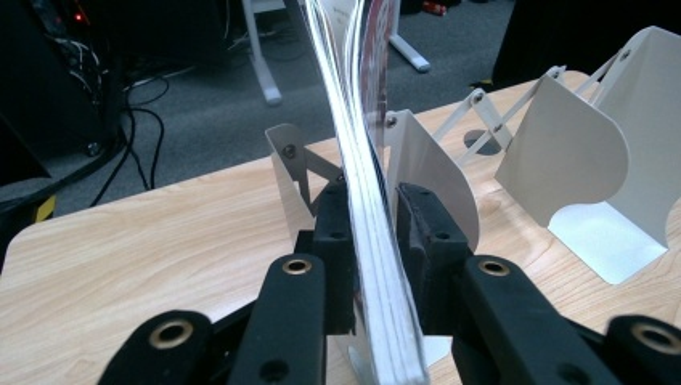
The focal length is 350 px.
Prompt: State how much farther from the camera the spot at (87, 243) is than the spot at (654, 71). I need it in inches.
Response: 2.3 in

Prompt: how much deeper in the frame is the spot at (156, 101) than the spot at (622, 283)
I need it in inches.
Response: 48.7 in

Prompt: Distance from camera to the spot at (74, 265): does it exceed 30 in? (yes/no)
Response: No

Prompt: I'd like to know the distance between the spot at (506, 58) and the spot at (87, 243). I need it in inches.
Response: 60.9 in

Prompt: Estimate the camera's range to the spot at (506, 58). I need it in inches.
Response: 56.1 in

Prompt: Now find how far the spot at (74, 265) is from the spot at (622, 283). I need it in inches.
Response: 21.0 in

Prompt: Find the depth of the spot at (179, 180). I need it in inches.
Response: 49.6 in

